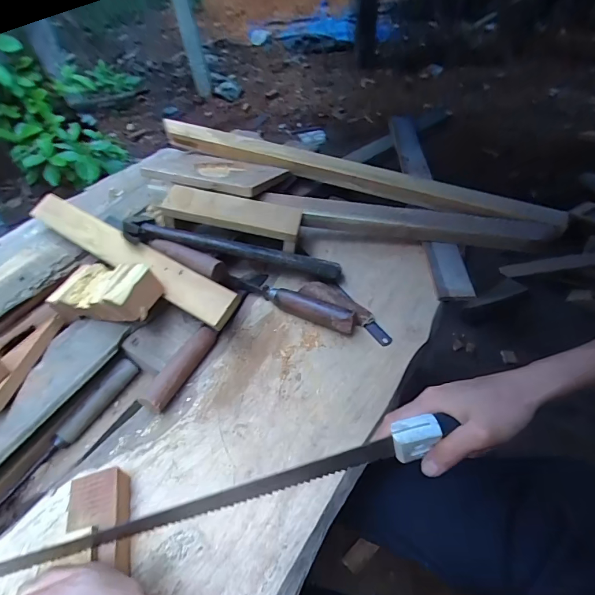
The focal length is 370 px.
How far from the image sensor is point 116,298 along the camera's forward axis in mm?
439

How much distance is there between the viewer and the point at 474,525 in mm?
403

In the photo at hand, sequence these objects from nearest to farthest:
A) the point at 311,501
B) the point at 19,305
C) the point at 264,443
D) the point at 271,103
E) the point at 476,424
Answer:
the point at 476,424 < the point at 311,501 < the point at 264,443 < the point at 19,305 < the point at 271,103

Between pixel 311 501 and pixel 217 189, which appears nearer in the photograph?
pixel 311 501

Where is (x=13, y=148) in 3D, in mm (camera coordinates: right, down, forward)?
(-1339, -701, 1755)

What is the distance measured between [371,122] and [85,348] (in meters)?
2.330

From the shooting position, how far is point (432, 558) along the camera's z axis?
16.34 inches

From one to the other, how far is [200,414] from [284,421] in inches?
4.08

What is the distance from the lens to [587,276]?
4.236ft

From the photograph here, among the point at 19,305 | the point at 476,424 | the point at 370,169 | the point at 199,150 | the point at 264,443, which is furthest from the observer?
the point at 199,150

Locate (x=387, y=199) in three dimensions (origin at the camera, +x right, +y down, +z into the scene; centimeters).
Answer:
(16.3, -17.7, 66.5)

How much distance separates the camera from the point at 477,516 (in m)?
0.403

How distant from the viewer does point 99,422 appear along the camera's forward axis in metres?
0.474

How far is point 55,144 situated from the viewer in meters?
1.771

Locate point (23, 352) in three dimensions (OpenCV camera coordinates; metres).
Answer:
(-0.343, 0.069, 0.466)

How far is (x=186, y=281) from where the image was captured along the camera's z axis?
0.500 m

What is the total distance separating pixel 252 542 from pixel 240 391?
16.5 centimetres

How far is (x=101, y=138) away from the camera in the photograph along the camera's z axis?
191.6 centimetres

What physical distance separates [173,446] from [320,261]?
1.039 ft

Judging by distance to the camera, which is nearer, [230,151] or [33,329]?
[33,329]

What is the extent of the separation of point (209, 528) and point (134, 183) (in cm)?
64.7

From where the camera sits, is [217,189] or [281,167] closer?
[217,189]

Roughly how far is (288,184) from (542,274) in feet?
3.621
